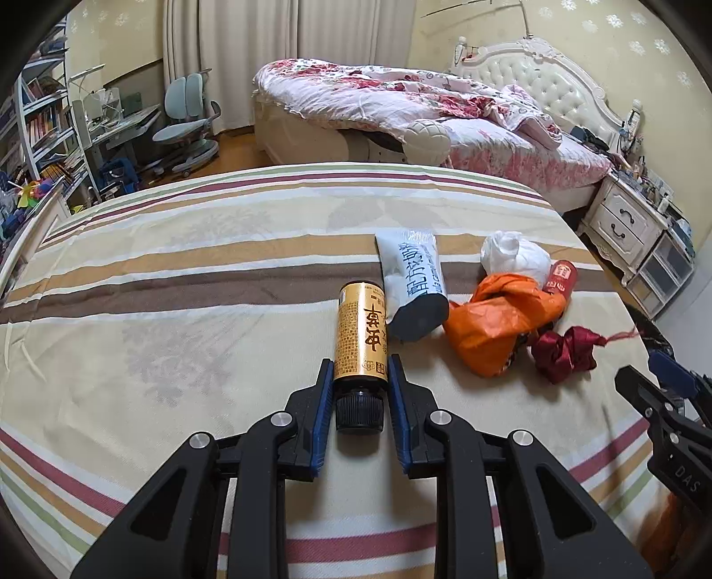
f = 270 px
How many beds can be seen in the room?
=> There is one bed.
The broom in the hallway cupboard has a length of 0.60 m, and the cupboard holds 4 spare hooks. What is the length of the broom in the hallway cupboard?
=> 0.60 m
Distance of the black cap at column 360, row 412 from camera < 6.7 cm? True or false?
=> False.
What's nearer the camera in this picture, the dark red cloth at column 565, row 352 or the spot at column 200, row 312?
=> dark red cloth
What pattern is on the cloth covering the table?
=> Coloured stripes
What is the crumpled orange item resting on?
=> The crumpled orange item is resting on the cloth-covered table.
